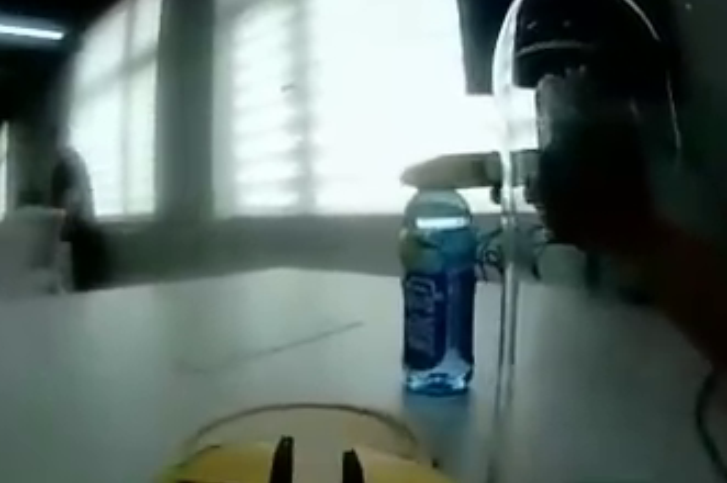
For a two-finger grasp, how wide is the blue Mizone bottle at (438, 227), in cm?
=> 6.3 centimeters
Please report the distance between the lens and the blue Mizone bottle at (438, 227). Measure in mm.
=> 388 millimeters
